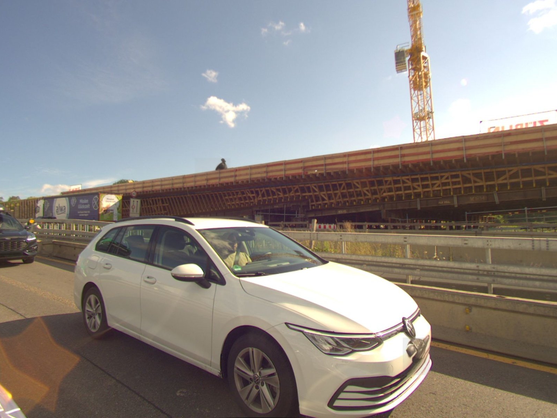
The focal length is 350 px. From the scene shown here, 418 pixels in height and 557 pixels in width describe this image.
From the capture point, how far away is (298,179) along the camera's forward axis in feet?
89.2

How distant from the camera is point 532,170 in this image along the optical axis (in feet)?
71.1

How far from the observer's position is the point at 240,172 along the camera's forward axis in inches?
1206

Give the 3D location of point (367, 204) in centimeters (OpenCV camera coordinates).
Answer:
(679, -34, 2706)

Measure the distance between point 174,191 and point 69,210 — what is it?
12.3m

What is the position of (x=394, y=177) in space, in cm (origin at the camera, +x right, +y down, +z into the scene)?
(805, -215, 2477)

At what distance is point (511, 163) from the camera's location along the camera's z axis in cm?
2174

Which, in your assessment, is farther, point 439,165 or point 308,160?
point 308,160

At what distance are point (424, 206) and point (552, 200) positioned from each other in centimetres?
736

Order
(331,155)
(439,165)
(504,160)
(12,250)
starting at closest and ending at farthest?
(12,250)
(504,160)
(439,165)
(331,155)

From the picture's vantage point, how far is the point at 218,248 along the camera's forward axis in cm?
462

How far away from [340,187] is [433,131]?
91.3 ft

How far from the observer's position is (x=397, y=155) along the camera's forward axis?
22.8 m

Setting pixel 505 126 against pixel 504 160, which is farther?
pixel 504 160

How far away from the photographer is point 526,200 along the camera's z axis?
2250cm

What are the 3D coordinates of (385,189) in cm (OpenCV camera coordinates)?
(766, -139, 2548)

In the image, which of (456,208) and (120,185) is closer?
(456,208)

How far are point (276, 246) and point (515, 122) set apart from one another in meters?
20.6

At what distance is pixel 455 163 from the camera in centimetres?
2113

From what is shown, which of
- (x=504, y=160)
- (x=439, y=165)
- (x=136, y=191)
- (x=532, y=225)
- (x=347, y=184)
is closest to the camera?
(x=532, y=225)

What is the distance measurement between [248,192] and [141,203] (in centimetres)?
1623

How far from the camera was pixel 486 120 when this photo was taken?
20054 mm

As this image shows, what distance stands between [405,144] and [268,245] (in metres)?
20.5
